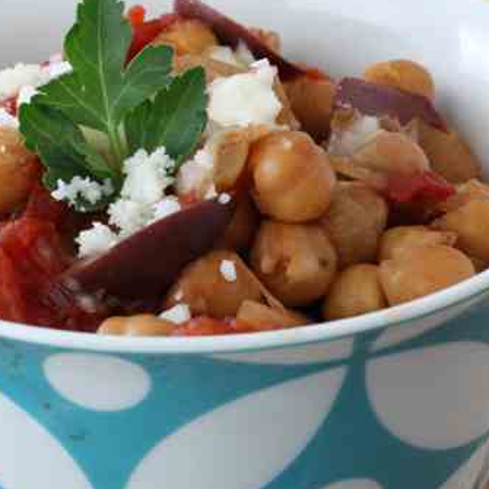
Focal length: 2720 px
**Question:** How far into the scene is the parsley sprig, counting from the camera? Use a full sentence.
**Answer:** The camera sees the parsley sprig at a depth of 37.6 cm.

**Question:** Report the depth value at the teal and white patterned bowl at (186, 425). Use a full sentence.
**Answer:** In this image, the depth of the teal and white patterned bowl at (186, 425) is roughly 35.0 cm.

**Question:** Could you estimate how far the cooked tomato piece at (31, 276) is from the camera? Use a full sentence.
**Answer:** The camera's distance to the cooked tomato piece at (31, 276) comes out to 37.5 cm.

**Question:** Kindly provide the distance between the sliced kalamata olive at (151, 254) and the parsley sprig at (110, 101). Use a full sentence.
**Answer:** In the real scene, the sliced kalamata olive at (151, 254) and the parsley sprig at (110, 101) are separated by 2.3 cm, point to point.

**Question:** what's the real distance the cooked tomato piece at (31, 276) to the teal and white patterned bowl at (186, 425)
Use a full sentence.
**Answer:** Going straight from the cooked tomato piece at (31, 276) to the teal and white patterned bowl at (186, 425) covers 3.8 cm.

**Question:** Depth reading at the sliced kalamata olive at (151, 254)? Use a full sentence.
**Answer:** The estimated depth of the sliced kalamata olive at (151, 254) from the camera is 37.0 cm.

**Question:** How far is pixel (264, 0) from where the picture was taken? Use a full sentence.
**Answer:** The distance from the camera to pixel (264, 0) is 43.2 cm.

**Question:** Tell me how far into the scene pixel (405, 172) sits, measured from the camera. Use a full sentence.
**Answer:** The z-distance from the camera to pixel (405, 172) is 39.1 cm.

